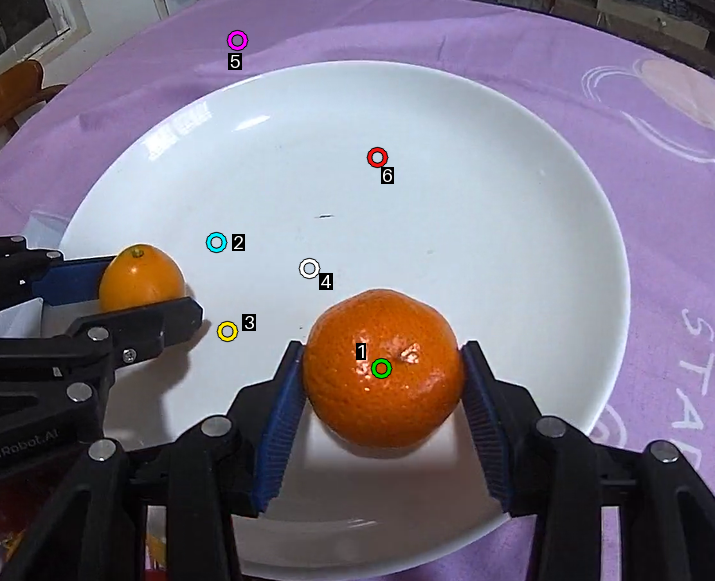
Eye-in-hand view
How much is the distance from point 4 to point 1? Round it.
~8 centimetres
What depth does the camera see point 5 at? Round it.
Its depth is about 35 centimetres.
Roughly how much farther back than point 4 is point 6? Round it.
About 3 centimetres further away.
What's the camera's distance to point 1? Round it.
About 10 centimetres from the camera.
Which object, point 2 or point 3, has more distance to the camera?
Farther: point 2
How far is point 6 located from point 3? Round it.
That's roughly 12 centimetres.
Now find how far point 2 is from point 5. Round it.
About 30 centimetres, straight-line.
